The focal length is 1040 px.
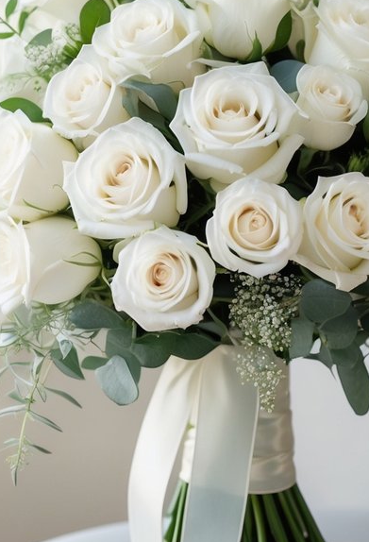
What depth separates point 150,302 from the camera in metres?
0.73

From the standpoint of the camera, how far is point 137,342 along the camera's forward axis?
80cm

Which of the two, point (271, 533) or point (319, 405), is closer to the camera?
point (271, 533)

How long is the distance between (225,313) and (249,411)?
0.37 ft

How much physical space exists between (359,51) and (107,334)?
0.29 meters

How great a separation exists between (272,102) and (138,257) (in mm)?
145

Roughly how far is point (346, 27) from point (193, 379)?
0.34 m

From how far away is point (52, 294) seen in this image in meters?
0.79

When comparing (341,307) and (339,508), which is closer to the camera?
(341,307)

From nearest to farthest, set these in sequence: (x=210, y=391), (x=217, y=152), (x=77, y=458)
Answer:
(x=217, y=152), (x=210, y=391), (x=77, y=458)

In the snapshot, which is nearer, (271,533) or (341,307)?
(341,307)

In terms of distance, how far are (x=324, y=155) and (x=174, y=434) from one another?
292 mm

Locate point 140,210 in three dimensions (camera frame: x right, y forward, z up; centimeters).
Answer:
(-3, 74, 4)

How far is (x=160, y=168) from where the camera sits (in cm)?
73

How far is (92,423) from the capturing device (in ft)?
5.07

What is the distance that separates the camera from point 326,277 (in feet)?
2.44

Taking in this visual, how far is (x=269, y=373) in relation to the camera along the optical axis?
0.80m

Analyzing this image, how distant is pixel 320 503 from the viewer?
143 centimetres

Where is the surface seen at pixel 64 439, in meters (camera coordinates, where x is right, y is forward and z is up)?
(-0.17, 1.54, -0.24)

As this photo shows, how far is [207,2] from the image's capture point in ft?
2.64

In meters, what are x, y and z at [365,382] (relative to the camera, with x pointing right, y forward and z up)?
(0.14, 0.80, -0.09)

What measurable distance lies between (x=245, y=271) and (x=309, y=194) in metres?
0.10

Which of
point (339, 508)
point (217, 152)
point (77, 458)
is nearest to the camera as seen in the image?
point (217, 152)
